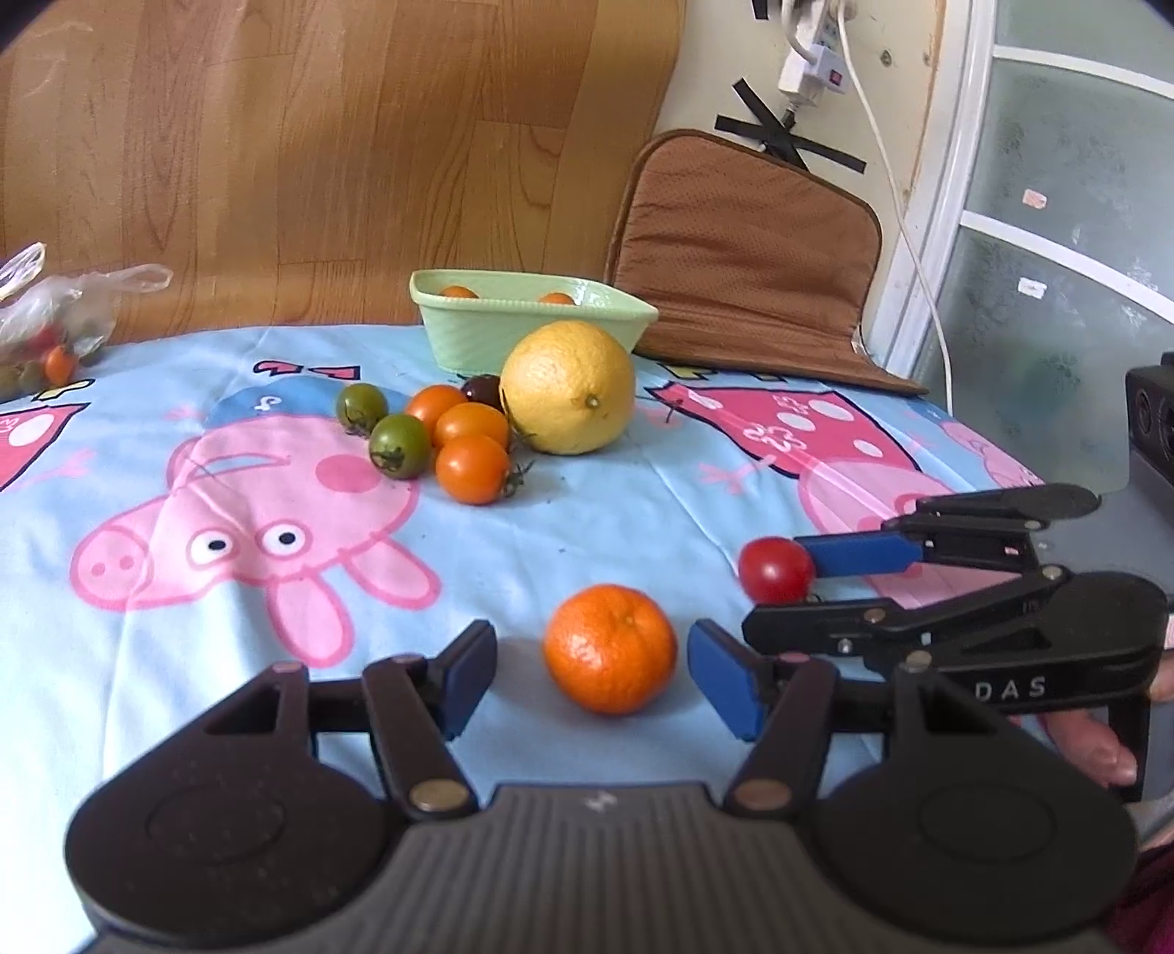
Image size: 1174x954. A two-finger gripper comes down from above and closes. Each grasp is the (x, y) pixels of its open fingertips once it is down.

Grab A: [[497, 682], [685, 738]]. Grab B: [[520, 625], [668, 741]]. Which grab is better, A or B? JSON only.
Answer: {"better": "B", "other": "slips"}

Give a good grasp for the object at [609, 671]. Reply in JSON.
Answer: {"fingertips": [[507, 644], [700, 695]]}

